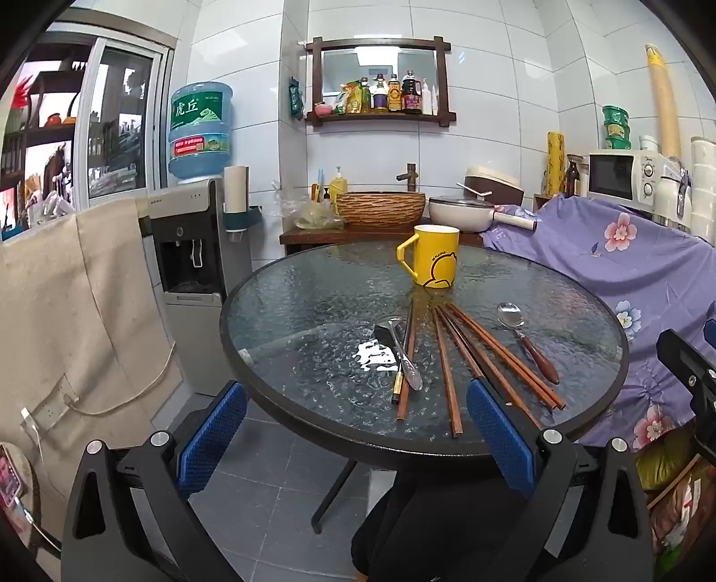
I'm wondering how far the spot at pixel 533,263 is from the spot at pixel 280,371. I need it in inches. 28 in
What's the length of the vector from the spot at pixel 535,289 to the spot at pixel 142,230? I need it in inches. 50 in
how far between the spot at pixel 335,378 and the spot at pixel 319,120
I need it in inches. 54 in
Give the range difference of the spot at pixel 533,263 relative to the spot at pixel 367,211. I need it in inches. -14 in
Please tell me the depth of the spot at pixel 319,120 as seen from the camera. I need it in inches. 47 in
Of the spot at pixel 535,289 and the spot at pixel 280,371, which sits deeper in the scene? the spot at pixel 535,289
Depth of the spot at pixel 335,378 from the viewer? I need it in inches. 11 in
